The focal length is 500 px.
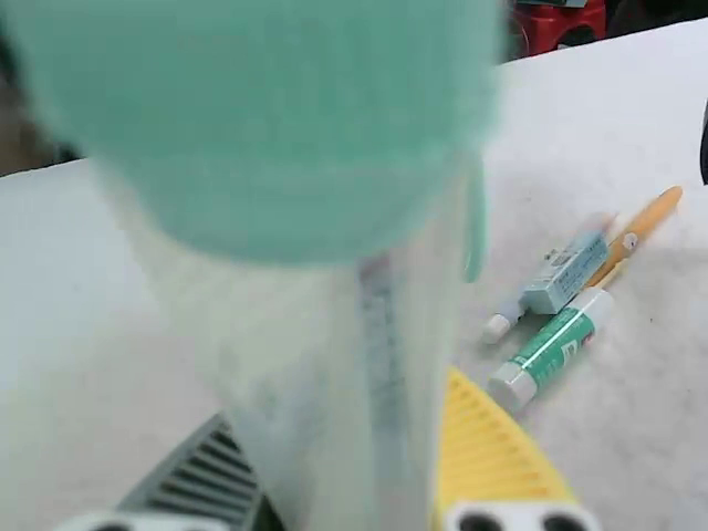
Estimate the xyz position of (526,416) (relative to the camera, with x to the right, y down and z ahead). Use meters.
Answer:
(0.077, 0.066, 0.224)

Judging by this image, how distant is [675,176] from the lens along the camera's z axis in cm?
33.5

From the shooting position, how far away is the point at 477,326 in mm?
262

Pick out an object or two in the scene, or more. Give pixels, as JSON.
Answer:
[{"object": "pouch", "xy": [331, 333]}]

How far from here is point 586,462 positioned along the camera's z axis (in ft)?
0.68

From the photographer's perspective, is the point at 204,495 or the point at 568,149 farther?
the point at 568,149

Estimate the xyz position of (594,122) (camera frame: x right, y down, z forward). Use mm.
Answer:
(187, -112, 387)

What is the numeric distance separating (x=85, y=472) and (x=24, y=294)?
134 millimetres

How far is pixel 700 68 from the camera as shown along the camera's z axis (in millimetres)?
439

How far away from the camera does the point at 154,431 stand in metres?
0.23

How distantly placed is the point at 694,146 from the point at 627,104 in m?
0.07

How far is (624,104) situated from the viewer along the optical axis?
15.83 inches

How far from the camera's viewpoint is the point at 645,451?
21.0 centimetres

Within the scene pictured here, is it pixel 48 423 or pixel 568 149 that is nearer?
pixel 48 423

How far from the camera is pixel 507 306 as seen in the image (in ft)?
0.87

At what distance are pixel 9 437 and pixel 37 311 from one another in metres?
0.08

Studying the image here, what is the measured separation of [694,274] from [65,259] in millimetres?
373

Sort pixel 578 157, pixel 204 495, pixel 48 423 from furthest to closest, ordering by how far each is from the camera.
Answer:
pixel 578 157 → pixel 48 423 → pixel 204 495
